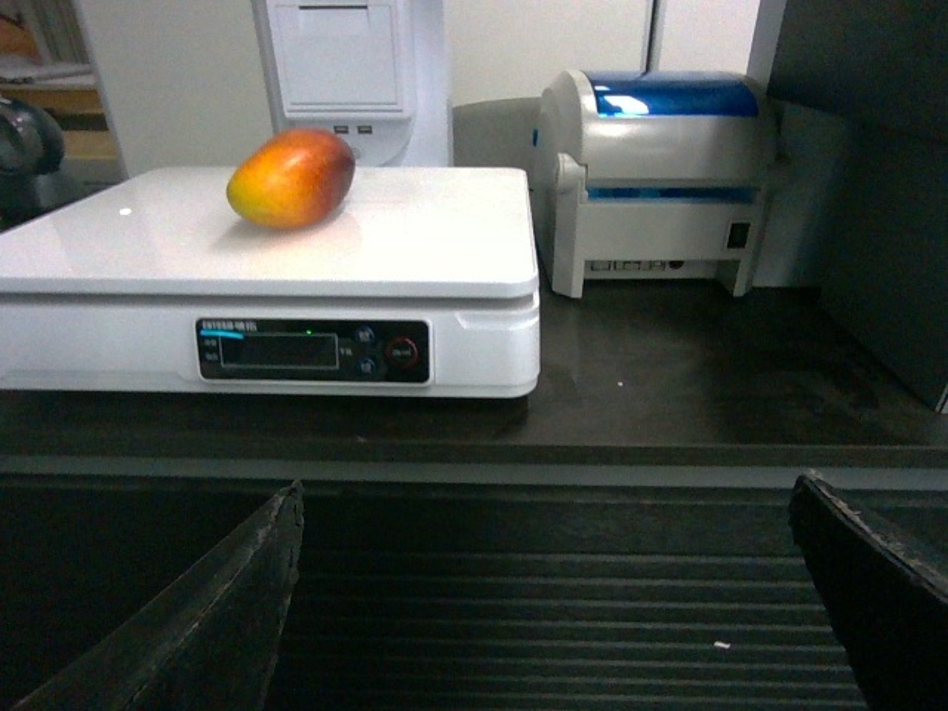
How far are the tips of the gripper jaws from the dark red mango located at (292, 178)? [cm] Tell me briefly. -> 32.8 centimeters, roughly.
